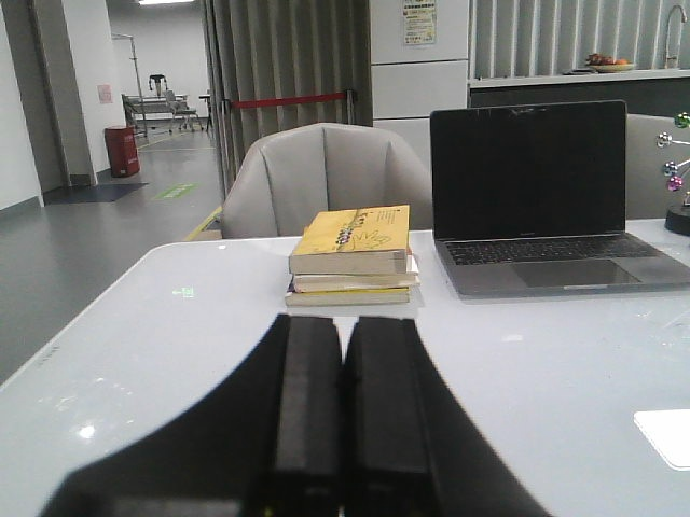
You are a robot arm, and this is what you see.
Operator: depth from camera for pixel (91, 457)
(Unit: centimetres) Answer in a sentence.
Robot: The image puts pixel (91, 457) at a depth of 41.1 cm.
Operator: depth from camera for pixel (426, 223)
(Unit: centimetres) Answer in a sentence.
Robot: The image puts pixel (426, 223) at a depth of 108.2 cm.
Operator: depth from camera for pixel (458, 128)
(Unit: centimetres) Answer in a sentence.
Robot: The image puts pixel (458, 128) at a depth of 81.1 cm.
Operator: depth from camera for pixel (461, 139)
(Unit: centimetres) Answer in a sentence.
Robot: The image puts pixel (461, 139) at a depth of 81.3 cm.
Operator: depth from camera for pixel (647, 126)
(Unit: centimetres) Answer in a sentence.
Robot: The image puts pixel (647, 126) at a depth of 106.3 cm.
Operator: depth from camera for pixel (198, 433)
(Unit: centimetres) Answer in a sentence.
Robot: The image puts pixel (198, 433) at a depth of 7.2 cm.
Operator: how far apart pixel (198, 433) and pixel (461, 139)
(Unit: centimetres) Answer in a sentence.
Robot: A string stretched from pixel (198, 433) to pixel (461, 139) would measure 78.6 cm.
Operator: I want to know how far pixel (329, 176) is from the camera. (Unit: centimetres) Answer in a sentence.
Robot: In camera coordinates, pixel (329, 176) has a depth of 120.9 cm.
